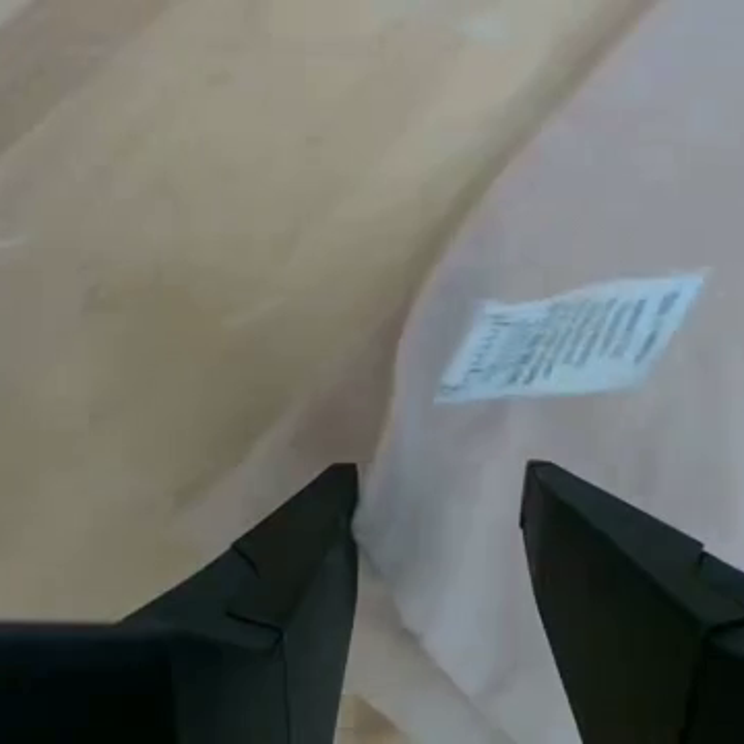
**Question:** Wider than 0.05 m? I mean the white label. Write 1 for yes and 0 for no.
**Answer:** 0

**Question:** Estimate depth: the white label. Give it in metres.
**Answer:** 0.139 m

